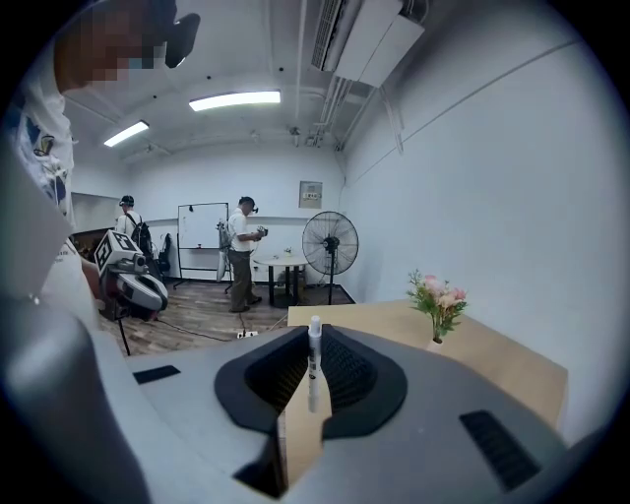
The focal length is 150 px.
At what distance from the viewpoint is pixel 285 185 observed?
2939mm

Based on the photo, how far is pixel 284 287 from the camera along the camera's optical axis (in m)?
2.93

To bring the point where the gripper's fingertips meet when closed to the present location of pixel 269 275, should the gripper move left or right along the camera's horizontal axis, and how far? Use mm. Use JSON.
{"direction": "left", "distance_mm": 746}

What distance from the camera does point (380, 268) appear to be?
68.75 inches

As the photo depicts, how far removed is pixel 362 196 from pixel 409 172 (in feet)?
3.51

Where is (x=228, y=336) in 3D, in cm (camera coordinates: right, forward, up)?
(-100.4, 145.7, -98.2)

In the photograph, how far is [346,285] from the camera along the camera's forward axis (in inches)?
113.76

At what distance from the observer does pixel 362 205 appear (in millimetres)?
2239

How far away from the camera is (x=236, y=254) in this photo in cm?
189.2

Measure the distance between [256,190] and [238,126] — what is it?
135.5 centimetres

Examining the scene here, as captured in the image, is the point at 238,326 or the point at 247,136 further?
the point at 247,136

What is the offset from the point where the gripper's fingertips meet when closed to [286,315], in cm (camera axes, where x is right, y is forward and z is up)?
(-40.2, 194.3, -87.1)

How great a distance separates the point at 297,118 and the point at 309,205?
5.454ft

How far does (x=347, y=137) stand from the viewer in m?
2.51

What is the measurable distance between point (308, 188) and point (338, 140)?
4.069 ft

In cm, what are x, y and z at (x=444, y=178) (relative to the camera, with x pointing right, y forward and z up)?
(93.8, 80.9, 53.3)

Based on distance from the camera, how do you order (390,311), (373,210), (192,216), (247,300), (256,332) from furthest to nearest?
(192,216)
(247,300)
(373,210)
(256,332)
(390,311)

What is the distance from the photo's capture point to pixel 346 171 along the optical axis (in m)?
2.96

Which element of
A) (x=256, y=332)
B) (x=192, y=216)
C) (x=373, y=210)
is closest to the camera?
(x=256, y=332)

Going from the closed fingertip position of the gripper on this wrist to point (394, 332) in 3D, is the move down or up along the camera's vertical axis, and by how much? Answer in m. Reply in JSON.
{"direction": "down", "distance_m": 0.307}

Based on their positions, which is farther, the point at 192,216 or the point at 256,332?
the point at 192,216

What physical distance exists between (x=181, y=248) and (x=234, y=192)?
5.693 ft

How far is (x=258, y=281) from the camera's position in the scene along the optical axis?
3.18m

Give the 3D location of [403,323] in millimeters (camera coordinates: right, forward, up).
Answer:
(438, 635, -355)

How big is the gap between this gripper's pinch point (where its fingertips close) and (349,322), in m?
0.66

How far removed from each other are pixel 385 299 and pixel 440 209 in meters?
1.13
